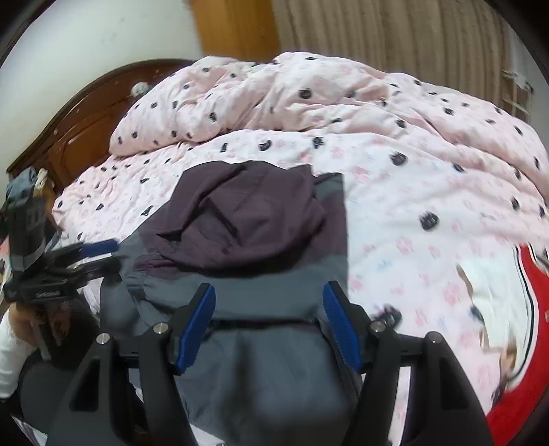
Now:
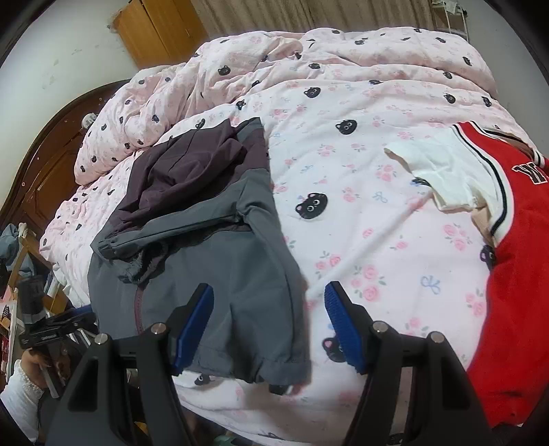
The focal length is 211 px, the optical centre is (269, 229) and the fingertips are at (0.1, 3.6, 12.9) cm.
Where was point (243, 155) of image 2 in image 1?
[321, 224]
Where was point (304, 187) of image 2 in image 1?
[380, 291]
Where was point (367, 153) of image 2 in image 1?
[441, 263]
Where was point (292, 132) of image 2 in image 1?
[372, 205]
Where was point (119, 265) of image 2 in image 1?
[149, 310]
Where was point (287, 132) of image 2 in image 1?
[365, 201]
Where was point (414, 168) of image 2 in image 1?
[475, 295]
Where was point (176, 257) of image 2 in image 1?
[228, 337]
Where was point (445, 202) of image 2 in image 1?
[488, 344]
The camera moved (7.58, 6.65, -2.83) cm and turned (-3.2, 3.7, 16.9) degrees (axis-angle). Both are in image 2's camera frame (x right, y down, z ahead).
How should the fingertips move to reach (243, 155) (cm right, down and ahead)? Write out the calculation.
Match in image 1: (321, 224)
Lens distortion: small
Without the rotation = (321, 224) rotated by (3.2, -3.7, -16.9) degrees = (302, 200)
Shift in x = 302 − 243 = 59 px
Pixels from centre = 302 − 269 = 33 px
Depth = (focal length × move right − pixels from centre × move ahead) ÷ shift = (211 × 7.58 − 33 × (-2.83)) ÷ 59 = (1599.38 − (-93.39)) ÷ 59 = 1692.77 ÷ 59 = 28.7 cm
Right of the camera ≈ -3.7 cm
Down from the camera ≈ -10.6 cm
From the fingertips = (right, down, depth) − fingertips = (-3.7, -10.6, 28.7) − (0.1, 3.6, 12.9) = (-3.8, -14.2, 15.8) cm
Between the fingers? no
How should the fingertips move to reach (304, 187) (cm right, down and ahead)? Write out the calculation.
Match in image 1: (380, 291)
Lens distortion: too large to triangulate
Estimated depth ≈ 22.7 cm
Right of the camera ≈ 3.8 cm
Down from the camera ≈ -4.7 cm
From the fingertips = (right, down, depth) − fingertips = (3.8, -4.7, 22.7) − (0.1, 3.6, 12.9) = (3.7, -8.3, 9.8) cm
Between the fingers? no
